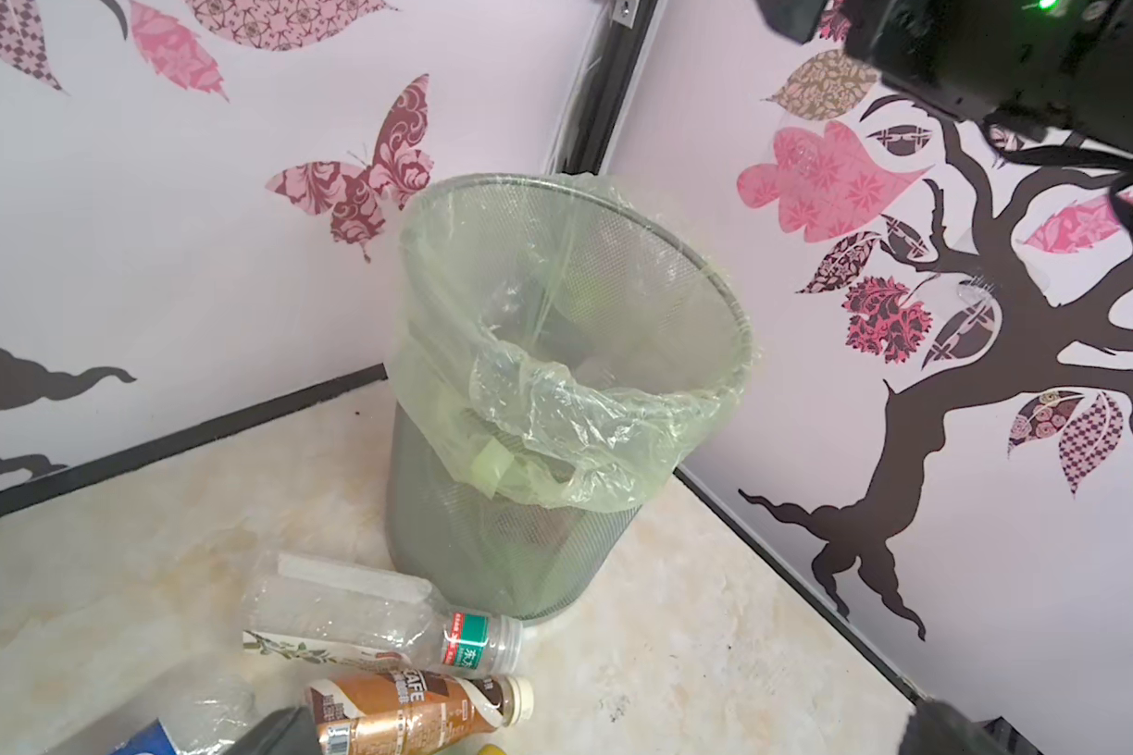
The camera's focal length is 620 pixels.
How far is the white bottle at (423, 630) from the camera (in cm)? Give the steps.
Actual size ≈ 20.4 cm
Edge pixels: (244, 597), (521, 648)
Apparent size = √((521 − 244)² + (648 − 597)²) = 282 px
Depth = focal length × actual size ÷ apparent size = 620 × 20.4 ÷ 282 = 44.9 cm
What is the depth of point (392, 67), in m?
0.556
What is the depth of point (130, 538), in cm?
48.8
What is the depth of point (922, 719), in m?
0.092
